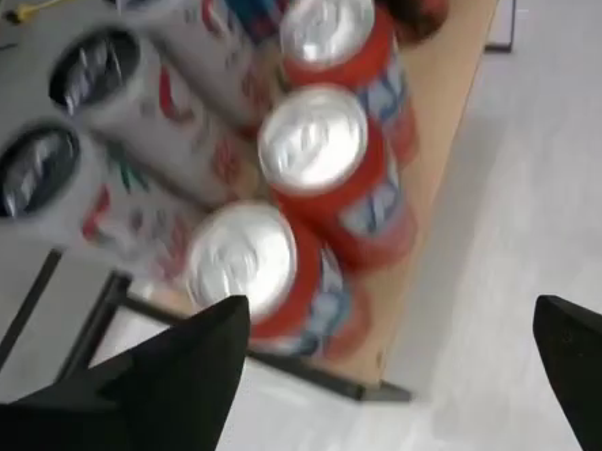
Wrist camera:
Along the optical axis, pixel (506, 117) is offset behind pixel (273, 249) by 27.0cm.
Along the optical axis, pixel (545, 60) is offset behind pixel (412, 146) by 16.1cm.
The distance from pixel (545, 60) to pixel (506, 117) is 8.3cm.
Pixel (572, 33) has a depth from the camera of 46.6cm.
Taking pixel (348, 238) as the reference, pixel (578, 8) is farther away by 24.5cm.
